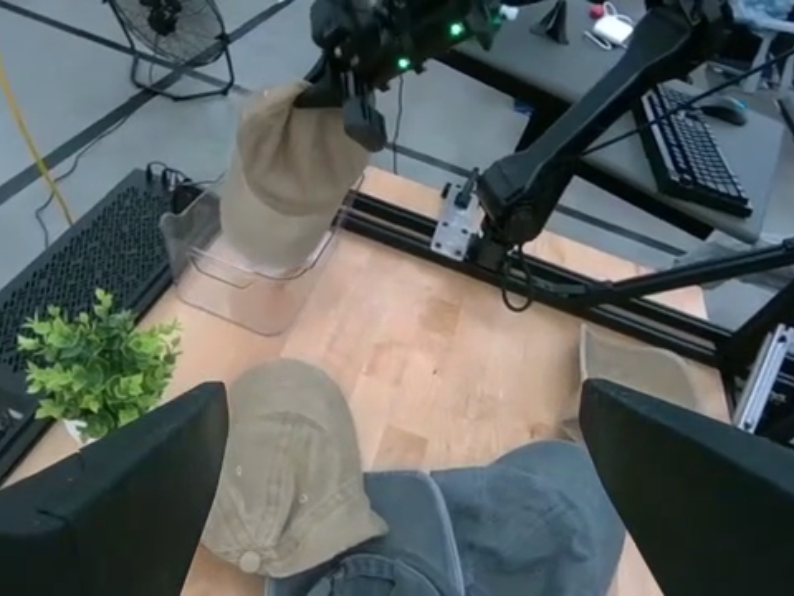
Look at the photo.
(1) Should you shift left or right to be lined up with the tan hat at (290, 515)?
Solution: It's left for the tan hat at (290, 515).
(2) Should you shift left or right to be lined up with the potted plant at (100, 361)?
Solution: It's left for the potted plant at (100, 361).
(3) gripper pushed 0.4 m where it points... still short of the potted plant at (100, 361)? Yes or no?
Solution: no
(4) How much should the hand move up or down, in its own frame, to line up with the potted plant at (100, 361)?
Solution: Go 12.5 cm down.
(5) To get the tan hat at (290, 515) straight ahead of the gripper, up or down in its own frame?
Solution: The gripper should go down.
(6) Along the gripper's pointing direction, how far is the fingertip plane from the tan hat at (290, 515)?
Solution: About 26.3 cm, forward only.
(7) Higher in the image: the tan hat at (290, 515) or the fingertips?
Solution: The fingertips are higher in the image.
